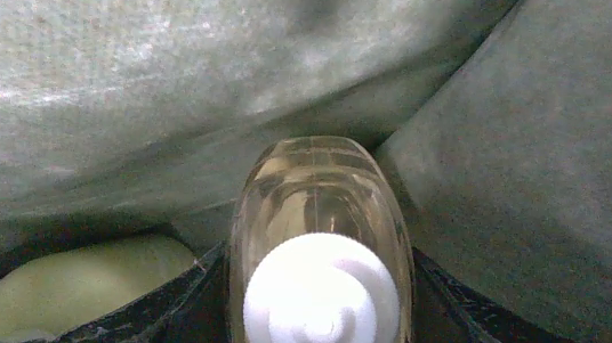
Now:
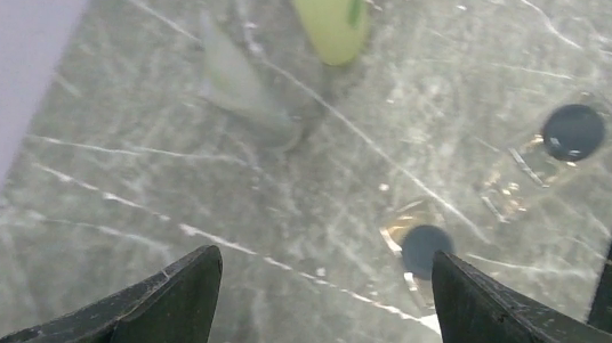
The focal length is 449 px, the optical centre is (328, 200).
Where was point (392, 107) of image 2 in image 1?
out of view
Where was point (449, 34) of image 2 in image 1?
out of view
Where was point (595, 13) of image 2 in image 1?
out of view
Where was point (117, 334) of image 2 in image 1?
on the gripper
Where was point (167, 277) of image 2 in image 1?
on the gripper
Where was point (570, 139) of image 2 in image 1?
out of view
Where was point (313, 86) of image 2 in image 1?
out of view
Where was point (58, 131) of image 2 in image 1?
out of view
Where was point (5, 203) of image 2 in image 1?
out of view
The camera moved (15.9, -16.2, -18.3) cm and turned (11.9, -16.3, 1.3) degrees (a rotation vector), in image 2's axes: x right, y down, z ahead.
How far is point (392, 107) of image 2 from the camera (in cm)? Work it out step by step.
Same point in image 1: out of view, so can't triangulate
Depth ~ 49.4 cm
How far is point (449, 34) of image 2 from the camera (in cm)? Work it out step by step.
Same point in image 1: out of view, so can't triangulate
Depth ~ 49.7 cm
